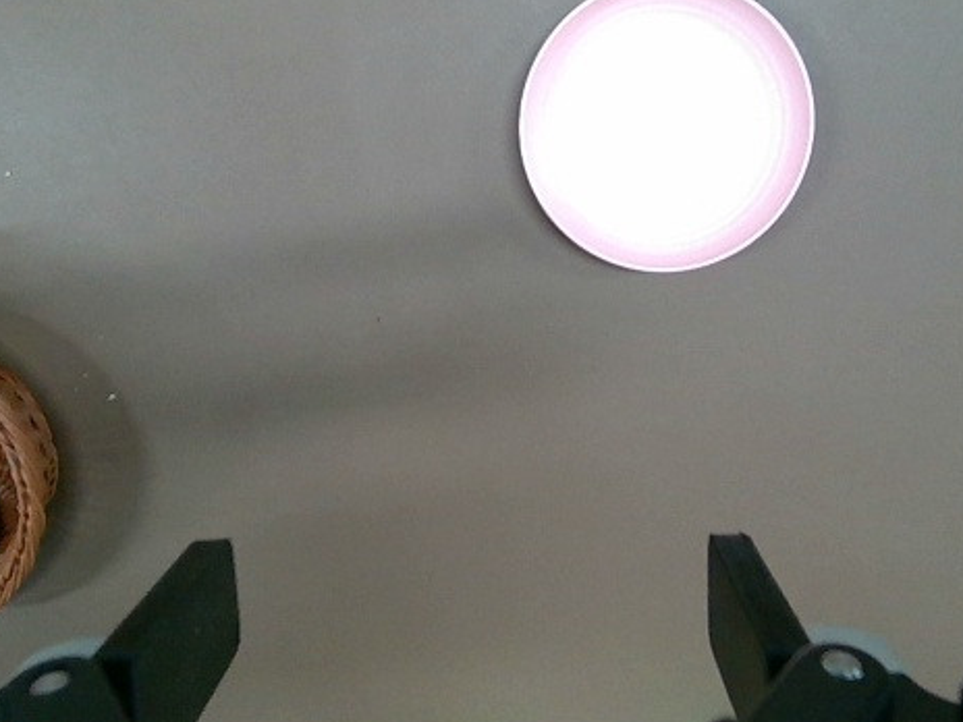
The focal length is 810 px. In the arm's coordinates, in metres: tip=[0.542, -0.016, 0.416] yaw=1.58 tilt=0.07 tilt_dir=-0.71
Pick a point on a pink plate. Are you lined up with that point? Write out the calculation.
Pink plate: pixel (665, 123)
Going straight down, the gripper lands at: (531, 243)
Error right in the picture ≈ 0.093 m
Error up in the picture ≈ 0.084 m
Picture right, in the arm's axes = (cos(yaw), sin(yaw)) = (cos(1.58), sin(1.58)) = (-0.009, 1.000)
Picture up, in the arm's axes = (-sin(yaw), cos(yaw)) = (-1.000, -0.009)
Move = error right * picture right + error up * picture up = 0.093 * (-0.009, 1.000) + 0.084 * (-1.000, -0.009) = (-0.085, 0.092) m
Target = tip + move = (0.542, -0.016) + (-0.085, 0.092) = (0.457, 0.076) m
Length of the move = sqrt((-0.085)^2 + 0.092^2) = 0.125 m
Lined up (within 0.02 m)? 0.125 >= 0.02, so no
